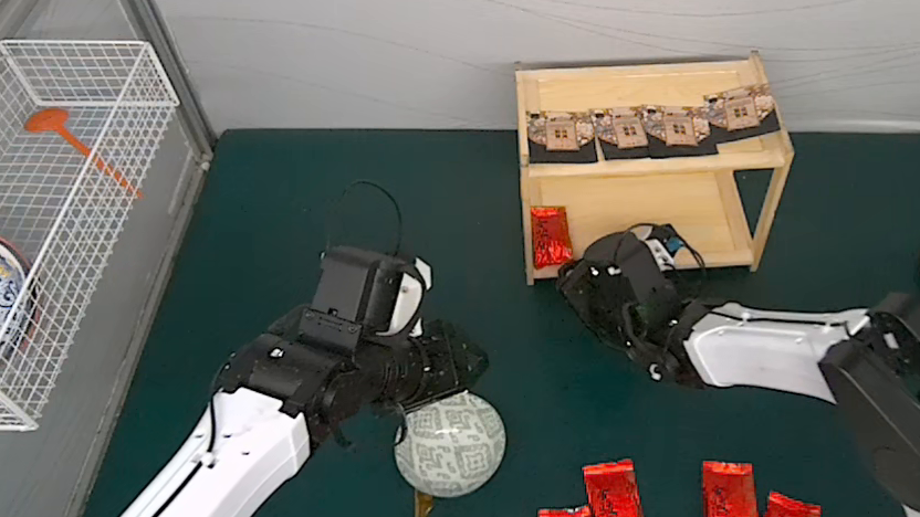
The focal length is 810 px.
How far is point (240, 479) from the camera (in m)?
0.497
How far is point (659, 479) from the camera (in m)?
0.897
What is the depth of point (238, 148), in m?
1.222
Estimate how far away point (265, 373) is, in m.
0.562
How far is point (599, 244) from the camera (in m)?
0.812
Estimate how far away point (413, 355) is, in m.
0.702
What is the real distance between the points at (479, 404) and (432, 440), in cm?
6.9
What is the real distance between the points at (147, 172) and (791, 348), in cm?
60.3
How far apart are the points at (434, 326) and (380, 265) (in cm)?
10.6
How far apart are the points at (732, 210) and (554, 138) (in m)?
0.325
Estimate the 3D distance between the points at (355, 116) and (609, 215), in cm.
43.7
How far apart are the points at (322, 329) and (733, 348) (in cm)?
34.0
